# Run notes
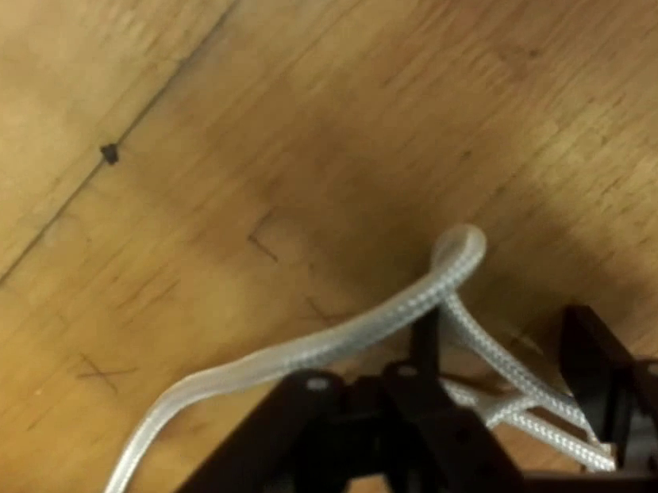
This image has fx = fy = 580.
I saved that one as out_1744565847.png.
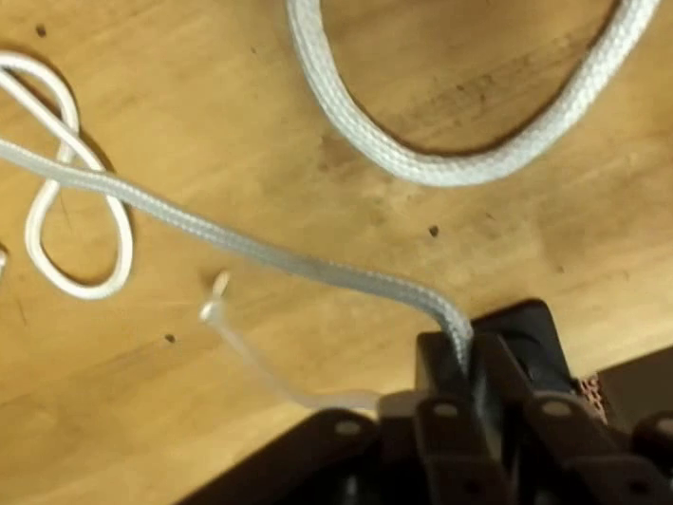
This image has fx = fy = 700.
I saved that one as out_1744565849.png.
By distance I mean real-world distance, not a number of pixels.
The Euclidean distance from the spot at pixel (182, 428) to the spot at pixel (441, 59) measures 11 inches.
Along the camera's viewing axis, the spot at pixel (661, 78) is 13 inches out.
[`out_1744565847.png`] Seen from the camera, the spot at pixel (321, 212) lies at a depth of 6 inches.
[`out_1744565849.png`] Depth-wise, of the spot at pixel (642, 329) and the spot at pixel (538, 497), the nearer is the spot at pixel (538, 497).
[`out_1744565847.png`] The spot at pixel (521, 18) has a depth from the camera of 5 inches.
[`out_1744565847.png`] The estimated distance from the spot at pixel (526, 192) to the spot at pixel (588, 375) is 2 inches.
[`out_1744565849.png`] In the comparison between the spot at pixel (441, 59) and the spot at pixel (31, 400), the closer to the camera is the spot at pixel (441, 59).
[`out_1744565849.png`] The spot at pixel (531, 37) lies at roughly 12 inches from the camera.
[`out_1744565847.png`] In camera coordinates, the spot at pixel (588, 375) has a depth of 6 inches.
